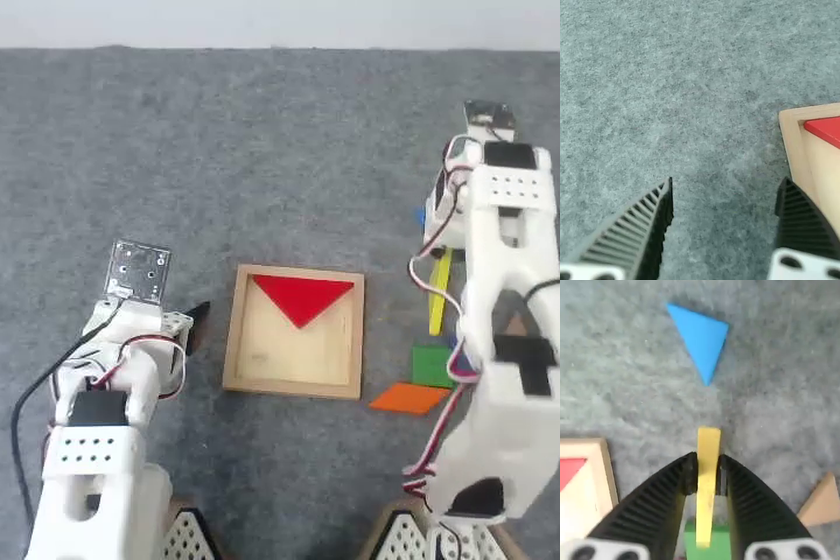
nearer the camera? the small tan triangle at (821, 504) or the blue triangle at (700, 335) The blue triangle
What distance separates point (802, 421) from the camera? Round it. 16 centimetres
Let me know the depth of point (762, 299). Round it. 14 centimetres
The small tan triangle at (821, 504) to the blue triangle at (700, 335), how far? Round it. 13 centimetres
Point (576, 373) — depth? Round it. 17 centimetres
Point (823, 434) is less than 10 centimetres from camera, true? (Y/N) N
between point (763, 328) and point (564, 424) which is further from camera Point (564, 424)
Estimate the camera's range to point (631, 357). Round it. 16 centimetres
